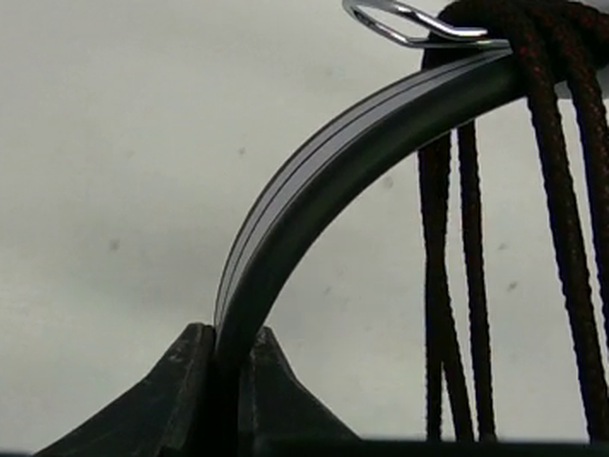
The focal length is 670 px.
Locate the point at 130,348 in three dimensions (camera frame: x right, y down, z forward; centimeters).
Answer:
(-10.1, 7.0, 38.0)

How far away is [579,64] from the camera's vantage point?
0.12m

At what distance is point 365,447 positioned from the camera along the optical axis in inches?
1.38

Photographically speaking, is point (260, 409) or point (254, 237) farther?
point (254, 237)

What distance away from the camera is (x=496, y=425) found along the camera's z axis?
0.43 meters

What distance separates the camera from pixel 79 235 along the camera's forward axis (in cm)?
38.5

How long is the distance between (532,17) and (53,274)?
0.32 m

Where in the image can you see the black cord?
(558, 187)

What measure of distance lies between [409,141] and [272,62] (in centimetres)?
33.6

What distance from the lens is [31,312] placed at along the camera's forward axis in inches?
14.53

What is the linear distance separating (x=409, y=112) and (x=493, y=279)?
0.35 metres

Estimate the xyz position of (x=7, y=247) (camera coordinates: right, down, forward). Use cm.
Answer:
(-17.1, 1.1, 37.2)

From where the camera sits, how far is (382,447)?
1.37 inches

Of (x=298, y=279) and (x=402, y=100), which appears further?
(x=298, y=279)

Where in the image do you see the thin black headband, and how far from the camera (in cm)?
[327, 163], 11.9 cm

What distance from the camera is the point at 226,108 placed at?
16.69 inches

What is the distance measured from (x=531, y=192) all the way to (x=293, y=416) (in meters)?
0.41

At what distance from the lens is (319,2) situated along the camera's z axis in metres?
0.46

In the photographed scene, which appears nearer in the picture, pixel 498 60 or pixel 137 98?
pixel 498 60
